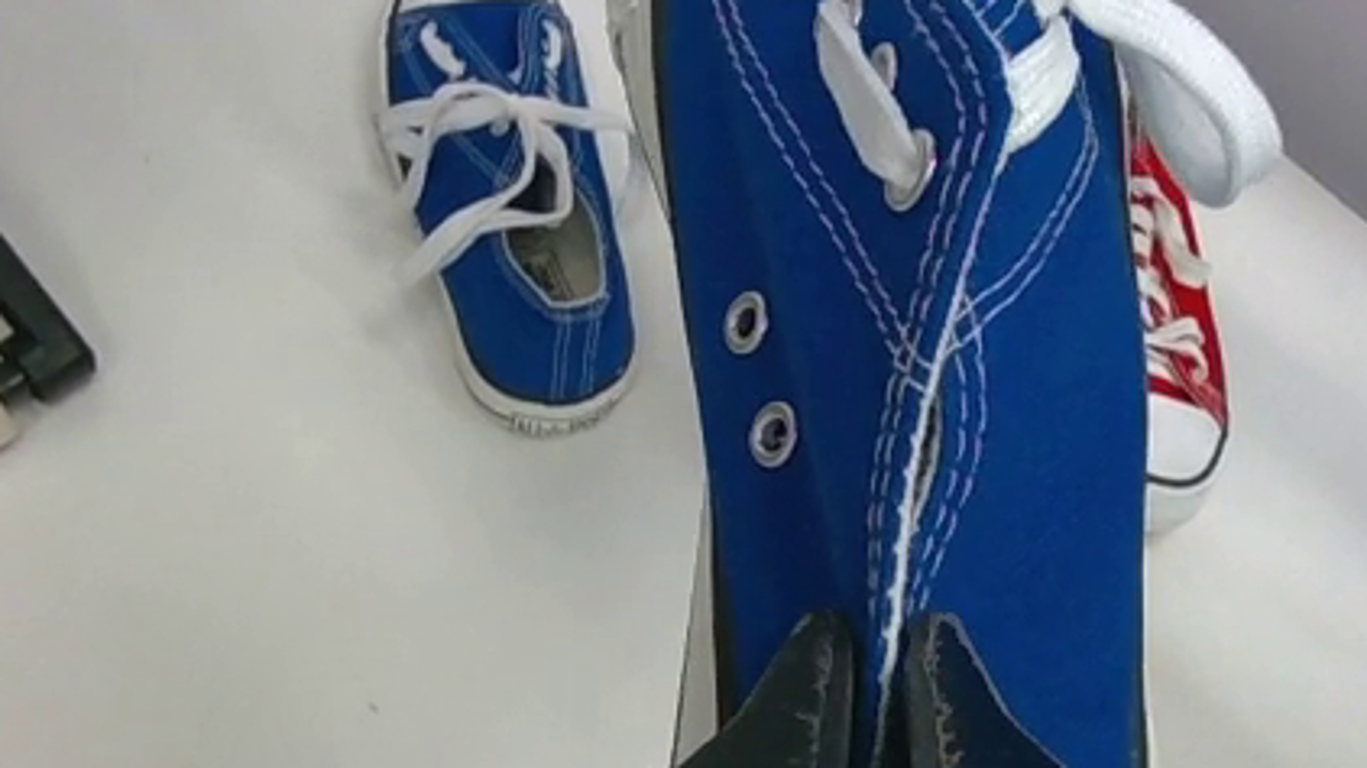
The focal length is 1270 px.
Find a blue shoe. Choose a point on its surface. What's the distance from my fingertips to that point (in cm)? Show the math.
Where the fingertips would meet: at (883, 648), depth ≈ 14.9 cm
Blue shoe: at (487, 124), depth ≈ 48.6 cm
Ahead = object depth − fingertip depth = 48.6 − 14.9 = 33.7 cm
Right of the fingertips ≈ -15.1 cm
Down from the fingertips ≈ -15.8 cm
Straight-line distance = √(ahead² + right² + down²) = √(33.7² + (-15.1)² + (-15.8)²) = 40.2 cm
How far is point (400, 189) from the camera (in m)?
0.54
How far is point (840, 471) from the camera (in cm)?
15.2
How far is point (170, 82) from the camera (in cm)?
53.7
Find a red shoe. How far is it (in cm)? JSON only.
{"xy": [1187, 367], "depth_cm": 55.5}
